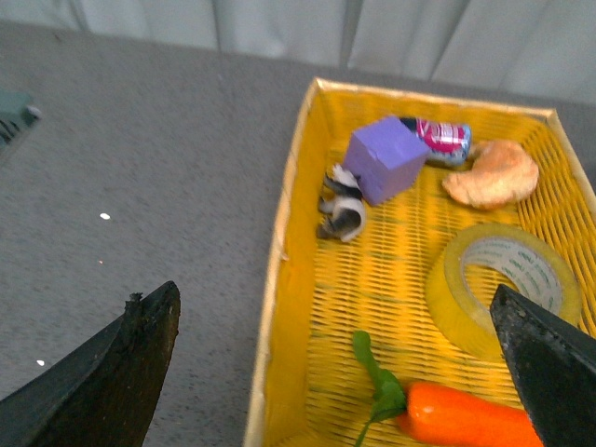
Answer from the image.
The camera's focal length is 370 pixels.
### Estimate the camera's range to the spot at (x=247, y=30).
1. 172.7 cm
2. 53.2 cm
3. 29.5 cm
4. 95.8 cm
2. 53.2 cm

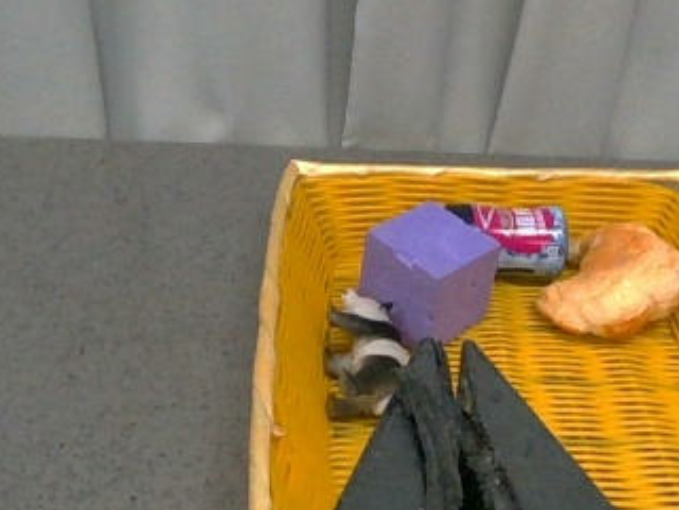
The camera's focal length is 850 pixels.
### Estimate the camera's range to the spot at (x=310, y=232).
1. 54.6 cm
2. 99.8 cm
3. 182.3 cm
1. 54.6 cm

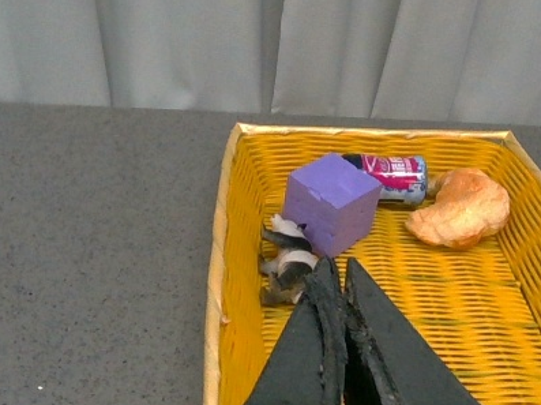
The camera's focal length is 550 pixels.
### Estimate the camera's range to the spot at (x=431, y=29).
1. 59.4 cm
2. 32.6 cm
1. 59.4 cm

